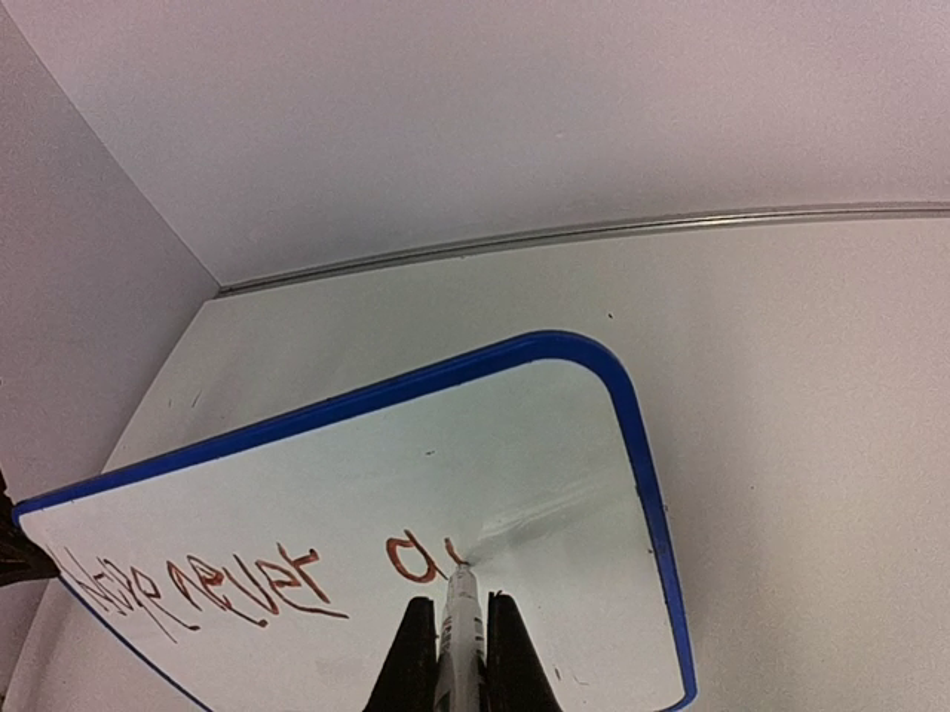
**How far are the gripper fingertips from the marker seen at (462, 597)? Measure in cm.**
0.7 centimetres

